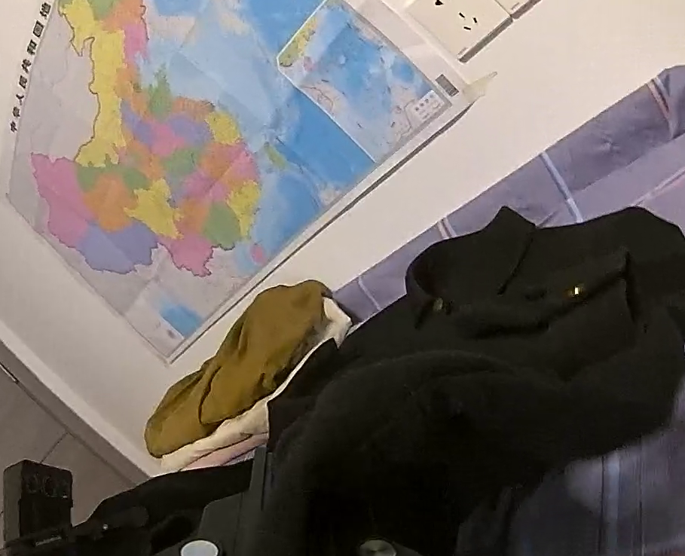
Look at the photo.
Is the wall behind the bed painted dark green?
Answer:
No, it's white
Need depth of the wall map at pixel (206, 132) from the camera. No need to be exact.
Answer:
around 26 inches
Is the spot at (88, 382) farther from the camera than the spot at (320, 219), or is it the other way around?
Answer:
the spot at (88, 382)
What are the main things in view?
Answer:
A map, a black garment, a brown cloth item, plaid fabric, a wall outlet
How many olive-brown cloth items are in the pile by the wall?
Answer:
One
